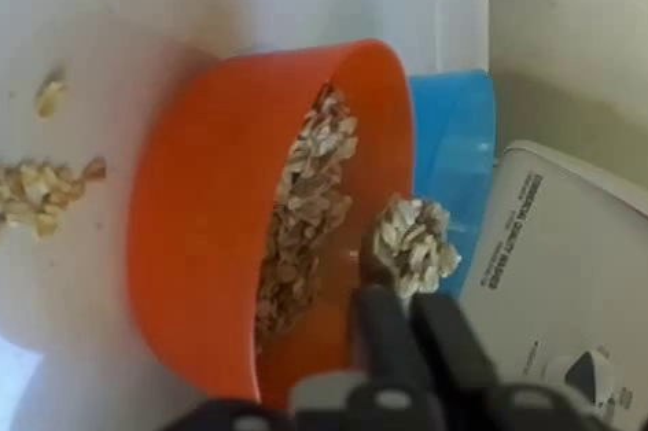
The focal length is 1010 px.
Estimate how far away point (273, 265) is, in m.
0.323
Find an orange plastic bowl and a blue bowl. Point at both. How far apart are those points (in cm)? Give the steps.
Orange plastic bowl: pixel (223, 136), depth ~ 25.6 cm
Blue bowl: pixel (448, 95), depth ~ 37.5 cm
Gap in the image plane ~ 9.0 cm
Depth gap = 37.5 - 25.6 = 11.9 cm
Distance = sqrt(gap in the image plane**2 + depth gap**2) = sqrt(9.0**2 + 11.9**2) = 14.9 cm
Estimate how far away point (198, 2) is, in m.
0.286
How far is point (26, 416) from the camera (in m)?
0.256
